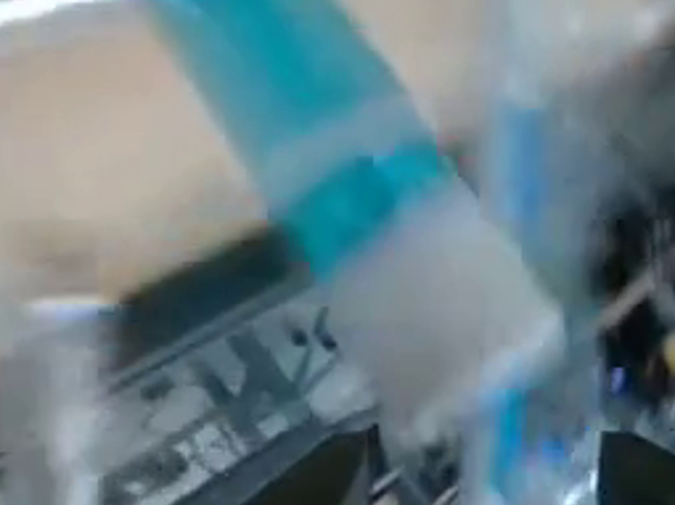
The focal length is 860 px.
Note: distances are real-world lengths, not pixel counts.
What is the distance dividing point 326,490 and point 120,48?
0.358 ft

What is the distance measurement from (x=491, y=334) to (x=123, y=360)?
0.570 ft

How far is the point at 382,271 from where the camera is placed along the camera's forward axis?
0.324 feet

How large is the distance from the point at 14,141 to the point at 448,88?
15.0 centimetres

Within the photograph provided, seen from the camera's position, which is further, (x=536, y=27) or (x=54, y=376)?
(x=536, y=27)

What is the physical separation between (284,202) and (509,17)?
187 millimetres

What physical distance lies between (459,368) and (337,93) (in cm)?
3.6

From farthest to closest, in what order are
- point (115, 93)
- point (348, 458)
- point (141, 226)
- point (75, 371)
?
point (75, 371), point (141, 226), point (115, 93), point (348, 458)

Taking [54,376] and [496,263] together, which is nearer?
[496,263]

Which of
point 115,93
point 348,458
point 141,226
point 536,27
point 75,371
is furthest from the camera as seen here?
point 536,27

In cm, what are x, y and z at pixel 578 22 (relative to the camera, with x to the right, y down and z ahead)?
(8.7, -8.2, 31.0)

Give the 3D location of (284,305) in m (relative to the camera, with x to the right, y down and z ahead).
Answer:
(-0.017, 0.017, 0.279)

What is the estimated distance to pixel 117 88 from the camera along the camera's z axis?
17.5 cm

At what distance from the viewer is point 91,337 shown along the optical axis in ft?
0.809

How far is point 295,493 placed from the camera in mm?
85

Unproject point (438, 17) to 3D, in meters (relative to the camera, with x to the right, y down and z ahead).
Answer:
(0.028, -0.064, 0.239)

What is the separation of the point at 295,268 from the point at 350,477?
19.1cm

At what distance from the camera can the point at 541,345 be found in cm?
9.5

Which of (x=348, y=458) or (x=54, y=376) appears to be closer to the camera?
(x=348, y=458)

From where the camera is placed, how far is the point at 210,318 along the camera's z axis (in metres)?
0.261

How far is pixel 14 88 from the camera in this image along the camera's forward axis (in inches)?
6.17

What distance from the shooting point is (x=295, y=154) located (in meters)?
0.104

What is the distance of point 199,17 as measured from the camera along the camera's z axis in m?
0.110
